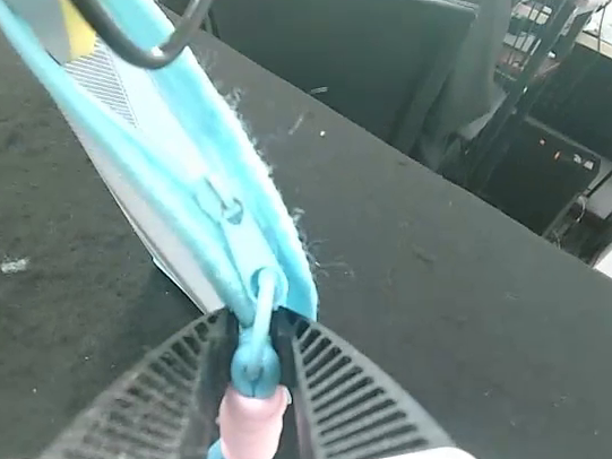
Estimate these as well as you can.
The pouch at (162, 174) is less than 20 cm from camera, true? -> yes
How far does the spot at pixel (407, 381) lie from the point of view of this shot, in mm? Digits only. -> 298
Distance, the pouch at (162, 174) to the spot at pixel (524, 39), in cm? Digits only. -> 121.4
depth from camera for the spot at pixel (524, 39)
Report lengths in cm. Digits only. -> 114.7
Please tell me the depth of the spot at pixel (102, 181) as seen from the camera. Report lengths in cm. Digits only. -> 34.6
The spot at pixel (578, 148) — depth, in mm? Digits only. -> 1415
